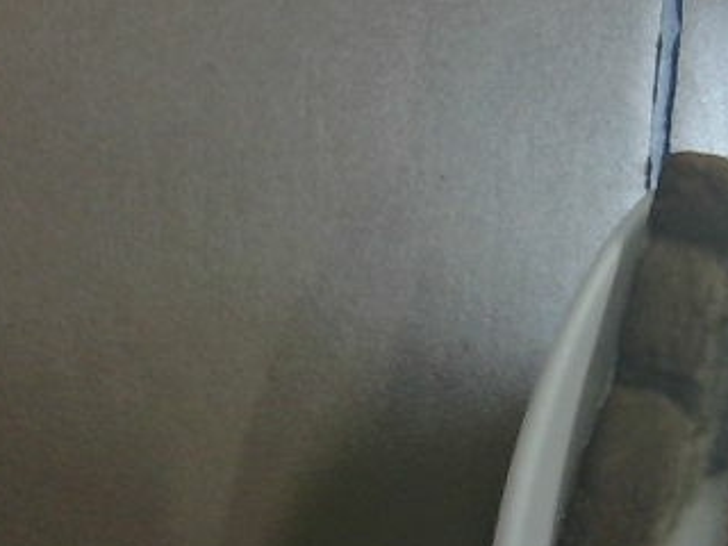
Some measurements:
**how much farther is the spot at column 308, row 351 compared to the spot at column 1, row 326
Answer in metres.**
0.033 m.

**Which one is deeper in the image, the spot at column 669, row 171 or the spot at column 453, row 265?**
The spot at column 453, row 265.

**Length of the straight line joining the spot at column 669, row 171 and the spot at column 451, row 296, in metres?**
0.048 m.

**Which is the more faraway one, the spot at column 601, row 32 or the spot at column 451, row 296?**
The spot at column 601, row 32.

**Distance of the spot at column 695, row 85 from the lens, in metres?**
0.259 m.

